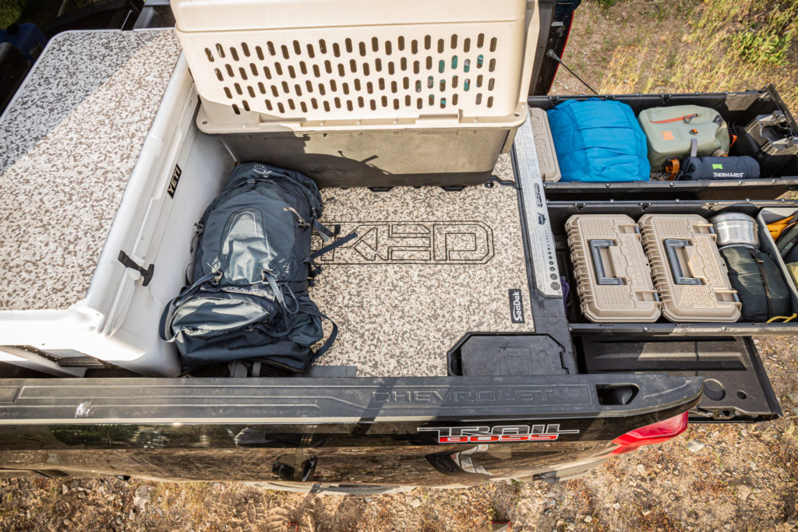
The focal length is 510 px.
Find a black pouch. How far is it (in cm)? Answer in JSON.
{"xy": [719, 168], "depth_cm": 222.8}
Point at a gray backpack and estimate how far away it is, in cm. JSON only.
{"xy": [253, 274], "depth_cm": 150.9}
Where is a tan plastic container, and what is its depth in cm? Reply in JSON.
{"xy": [611, 269], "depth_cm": 199.5}
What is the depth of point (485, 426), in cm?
122.0
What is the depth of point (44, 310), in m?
1.18
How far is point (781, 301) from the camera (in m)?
1.95
